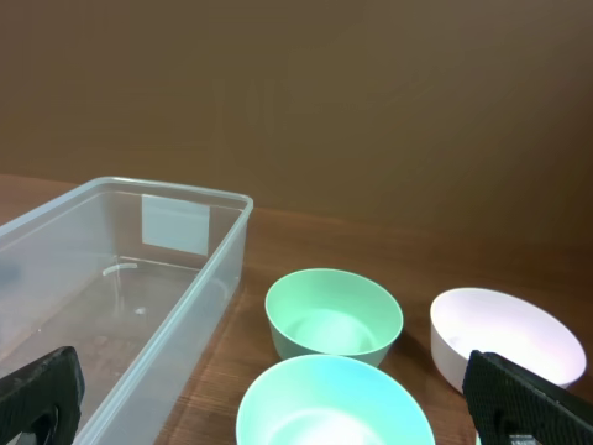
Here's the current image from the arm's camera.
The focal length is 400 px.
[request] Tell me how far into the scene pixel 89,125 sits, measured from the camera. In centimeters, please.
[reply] Around 61.9 cm.
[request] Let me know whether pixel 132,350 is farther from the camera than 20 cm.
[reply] Yes.
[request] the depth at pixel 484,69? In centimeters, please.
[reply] Around 51.2 cm.
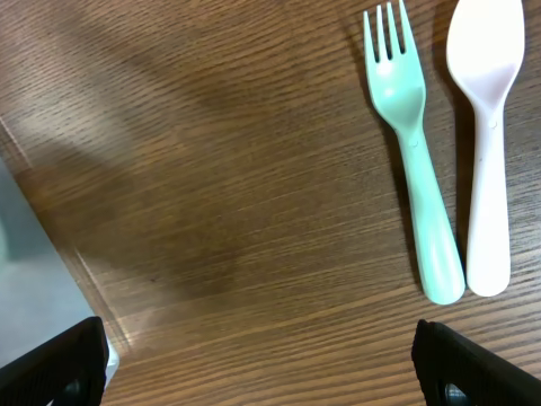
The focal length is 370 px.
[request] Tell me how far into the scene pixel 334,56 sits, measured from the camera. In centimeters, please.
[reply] Around 18.0 cm.
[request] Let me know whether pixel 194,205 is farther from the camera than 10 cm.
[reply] Yes.
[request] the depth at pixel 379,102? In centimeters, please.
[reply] Around 17.6 cm.
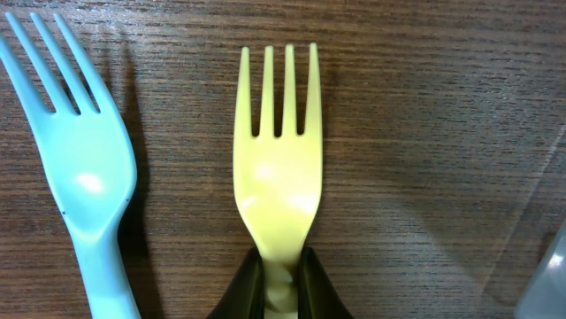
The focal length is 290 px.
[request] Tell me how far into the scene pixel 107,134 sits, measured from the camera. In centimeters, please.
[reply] Around 7.8 cm.
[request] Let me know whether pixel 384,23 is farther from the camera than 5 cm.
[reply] Yes.
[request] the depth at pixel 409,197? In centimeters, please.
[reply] Around 9.5 cm.
